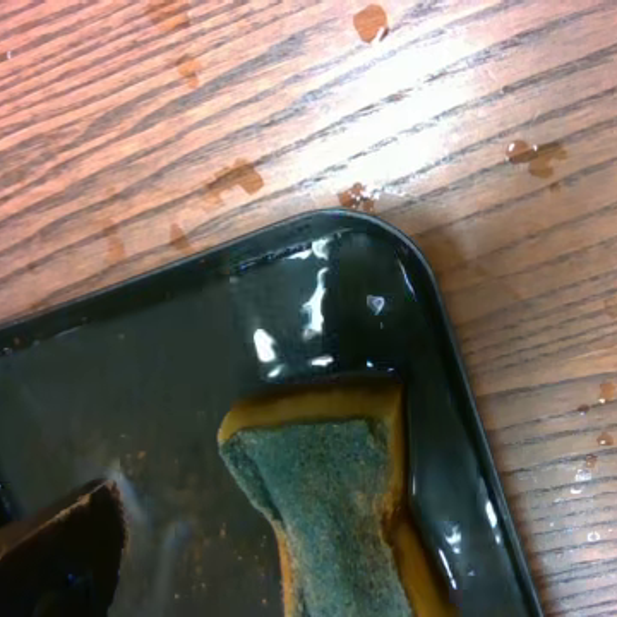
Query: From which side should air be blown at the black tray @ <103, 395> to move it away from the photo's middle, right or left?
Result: right
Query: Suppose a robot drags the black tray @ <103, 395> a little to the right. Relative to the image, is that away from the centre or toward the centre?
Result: toward the centre
